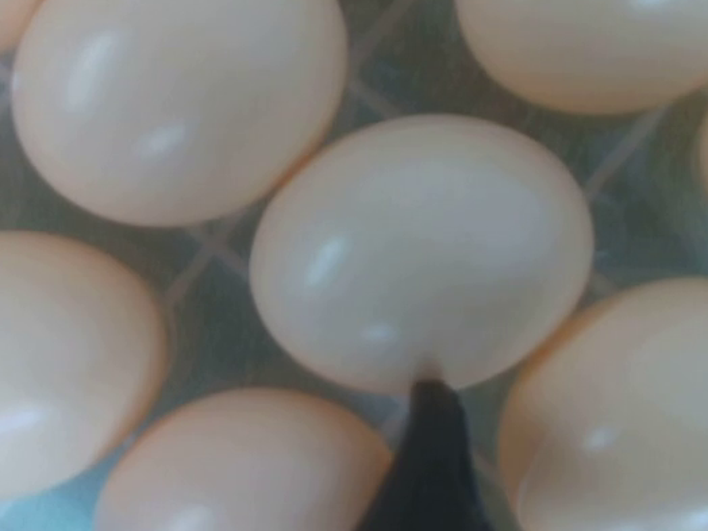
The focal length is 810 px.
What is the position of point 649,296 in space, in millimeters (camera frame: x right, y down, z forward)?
(44, 5, 124)

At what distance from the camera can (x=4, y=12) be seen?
0.129 meters

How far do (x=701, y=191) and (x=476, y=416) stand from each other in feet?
0.259

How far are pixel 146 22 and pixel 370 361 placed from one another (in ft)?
0.187

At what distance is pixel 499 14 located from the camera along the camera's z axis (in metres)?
0.119

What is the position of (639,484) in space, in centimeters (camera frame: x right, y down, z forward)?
(4.0, 3.0, 11.4)

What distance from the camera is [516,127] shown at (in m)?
0.154

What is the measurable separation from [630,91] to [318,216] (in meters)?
0.049

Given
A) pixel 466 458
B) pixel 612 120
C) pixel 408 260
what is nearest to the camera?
pixel 466 458

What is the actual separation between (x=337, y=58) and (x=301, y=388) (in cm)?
6.6

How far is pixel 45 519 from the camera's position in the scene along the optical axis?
161 millimetres

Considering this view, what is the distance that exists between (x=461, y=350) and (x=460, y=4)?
0.177 feet

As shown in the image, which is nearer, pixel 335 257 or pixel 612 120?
pixel 335 257

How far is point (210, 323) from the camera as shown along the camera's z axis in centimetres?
15.9

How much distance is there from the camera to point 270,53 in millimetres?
117

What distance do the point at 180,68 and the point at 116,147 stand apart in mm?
15

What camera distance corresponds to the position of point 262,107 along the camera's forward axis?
11.8 centimetres

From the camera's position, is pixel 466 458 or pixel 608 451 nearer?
pixel 466 458

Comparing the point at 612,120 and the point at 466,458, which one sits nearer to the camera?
the point at 466,458

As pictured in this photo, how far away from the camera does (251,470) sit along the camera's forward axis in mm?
121

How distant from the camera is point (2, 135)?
16.0cm

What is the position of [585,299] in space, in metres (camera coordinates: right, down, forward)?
(0.043, 0.006, 0.153)

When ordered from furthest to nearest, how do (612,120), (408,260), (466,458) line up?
(612,120) > (408,260) > (466,458)
